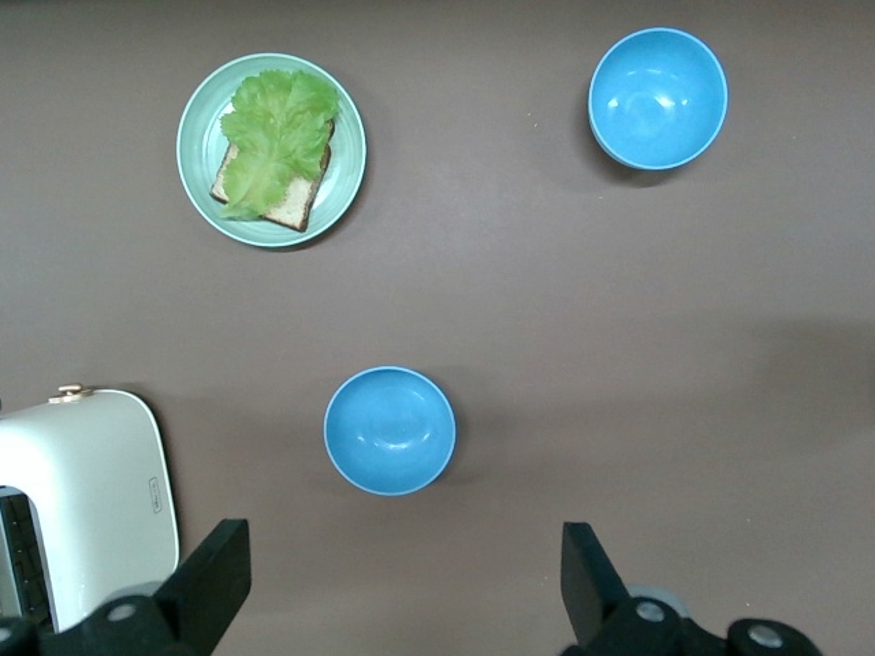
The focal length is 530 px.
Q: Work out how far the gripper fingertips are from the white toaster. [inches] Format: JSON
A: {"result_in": 17.2}
